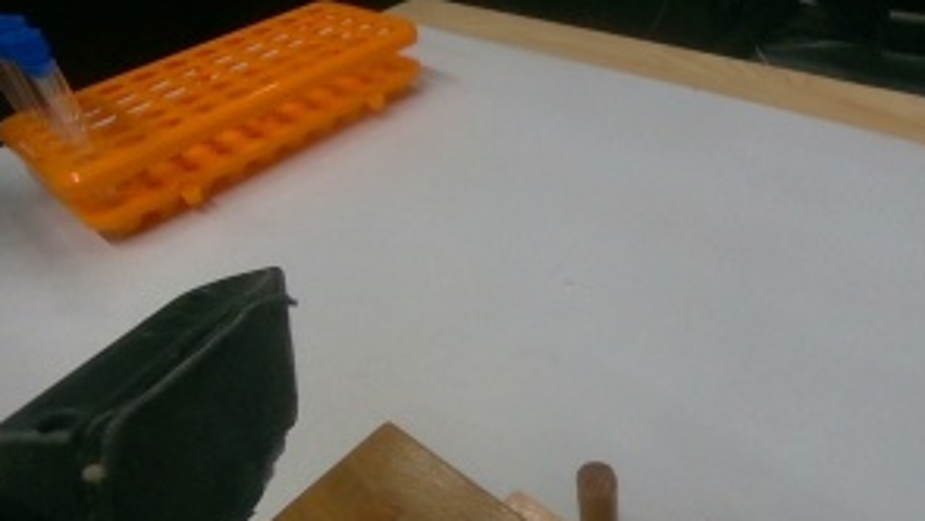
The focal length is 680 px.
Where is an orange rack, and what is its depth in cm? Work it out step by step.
Pixel: (224, 108)
Edges: (47, 184), (396, 52)
Size in the image = √((396 - 47)² + (184 - 52)²) = 373 px
Real size ≈ 22.0 cm
Distance from the camera = focal length · real size / size in the image = 680 · 22.0 / 373 = 40.1 cm
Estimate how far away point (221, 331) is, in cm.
7.1
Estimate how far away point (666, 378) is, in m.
0.271
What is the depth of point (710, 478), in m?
0.234
